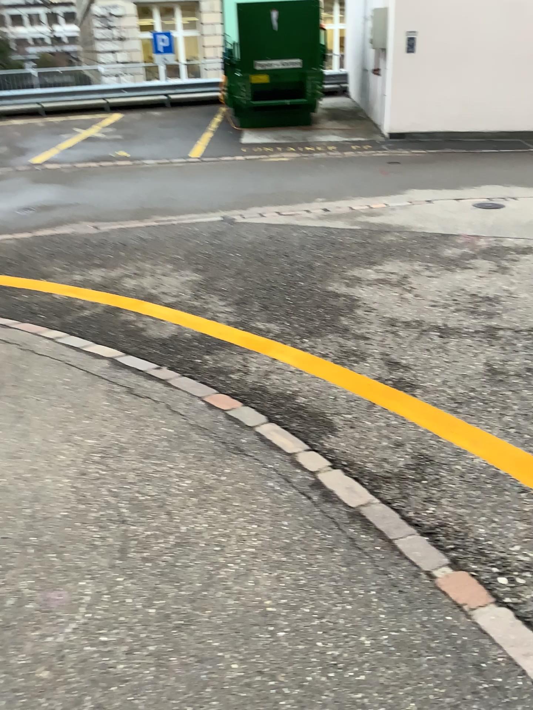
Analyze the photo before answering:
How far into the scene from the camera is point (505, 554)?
1.71 m

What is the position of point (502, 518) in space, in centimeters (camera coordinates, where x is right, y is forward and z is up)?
(75, 185, -54)

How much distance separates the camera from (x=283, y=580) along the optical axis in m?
1.63

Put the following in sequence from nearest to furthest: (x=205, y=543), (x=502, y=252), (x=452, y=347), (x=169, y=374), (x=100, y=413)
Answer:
1. (x=205, y=543)
2. (x=100, y=413)
3. (x=169, y=374)
4. (x=452, y=347)
5. (x=502, y=252)

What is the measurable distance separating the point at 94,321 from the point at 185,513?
1.91 meters

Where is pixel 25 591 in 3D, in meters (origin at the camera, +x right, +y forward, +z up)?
(-0.67, 1.63, -0.68)

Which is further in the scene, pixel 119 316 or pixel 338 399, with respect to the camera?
pixel 119 316

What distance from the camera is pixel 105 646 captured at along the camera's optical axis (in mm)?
1461

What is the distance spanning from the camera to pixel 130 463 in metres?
2.15

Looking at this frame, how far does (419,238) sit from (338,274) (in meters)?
1.13

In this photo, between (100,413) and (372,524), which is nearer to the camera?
(372,524)

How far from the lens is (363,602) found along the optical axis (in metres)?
1.55

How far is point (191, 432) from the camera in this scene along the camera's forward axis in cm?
233

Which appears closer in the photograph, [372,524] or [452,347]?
[372,524]

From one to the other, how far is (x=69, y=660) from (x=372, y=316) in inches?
97.4

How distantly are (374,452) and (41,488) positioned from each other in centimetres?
120

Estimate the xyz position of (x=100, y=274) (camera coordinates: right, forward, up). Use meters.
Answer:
(-1.21, 4.31, 0.53)

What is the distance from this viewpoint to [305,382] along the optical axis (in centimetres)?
273

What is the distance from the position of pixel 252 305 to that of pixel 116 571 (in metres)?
2.22

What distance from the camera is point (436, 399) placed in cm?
255

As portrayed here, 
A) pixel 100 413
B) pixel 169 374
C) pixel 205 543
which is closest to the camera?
pixel 205 543

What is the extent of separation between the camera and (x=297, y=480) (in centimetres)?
203

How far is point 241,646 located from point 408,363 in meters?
1.75
